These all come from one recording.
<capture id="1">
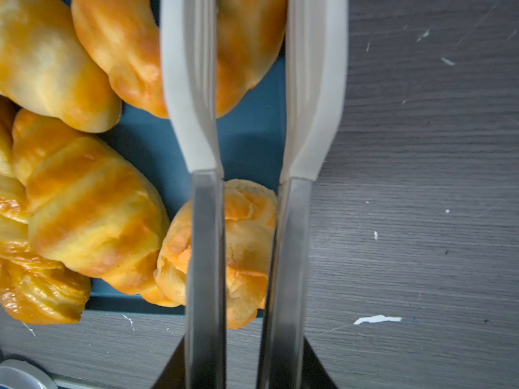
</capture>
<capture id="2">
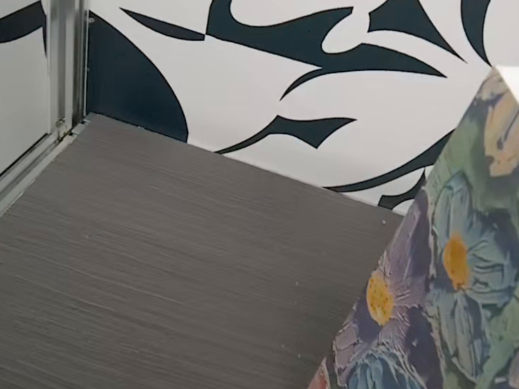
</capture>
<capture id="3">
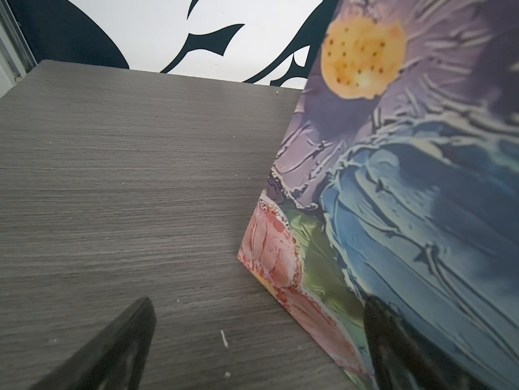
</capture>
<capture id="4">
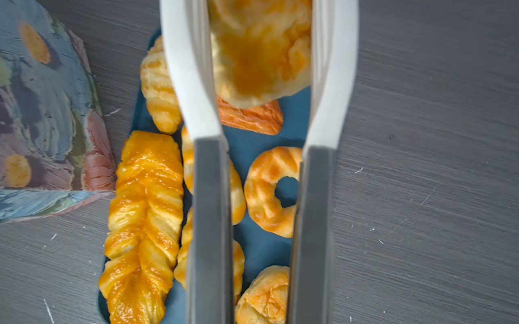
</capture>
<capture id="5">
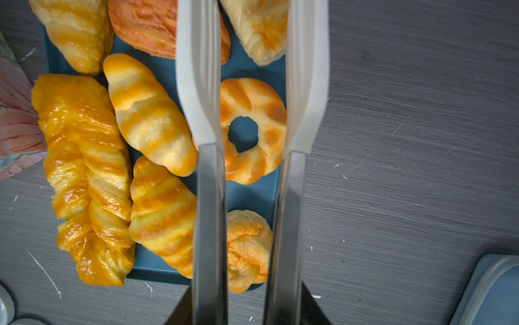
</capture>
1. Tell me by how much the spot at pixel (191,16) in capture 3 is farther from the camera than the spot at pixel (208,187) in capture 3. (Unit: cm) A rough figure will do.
About 12 cm.
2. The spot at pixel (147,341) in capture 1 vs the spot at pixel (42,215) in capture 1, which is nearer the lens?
It looks like the spot at pixel (42,215) in capture 1 is nearer.
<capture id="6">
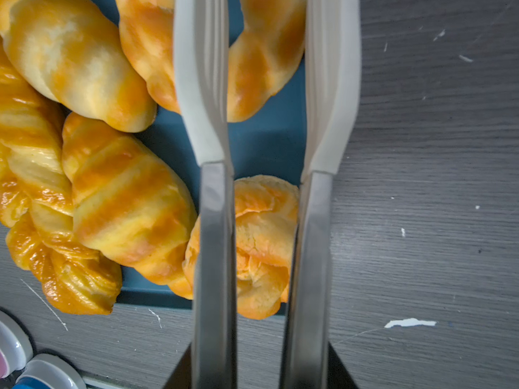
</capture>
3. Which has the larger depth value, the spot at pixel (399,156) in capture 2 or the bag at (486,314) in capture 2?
The spot at pixel (399,156) in capture 2, it's more distant.
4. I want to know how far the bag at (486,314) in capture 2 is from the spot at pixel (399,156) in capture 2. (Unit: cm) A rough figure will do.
roughly 44 cm
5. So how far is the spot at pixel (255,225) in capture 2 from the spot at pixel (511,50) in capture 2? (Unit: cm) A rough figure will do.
Approximately 33 cm.
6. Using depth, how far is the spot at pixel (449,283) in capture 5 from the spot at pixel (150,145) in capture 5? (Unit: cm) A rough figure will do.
My estimate is 41 cm.
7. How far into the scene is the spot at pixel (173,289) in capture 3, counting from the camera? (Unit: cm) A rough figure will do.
Approximately 15 cm.
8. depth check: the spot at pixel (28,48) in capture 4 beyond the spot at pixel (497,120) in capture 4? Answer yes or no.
no
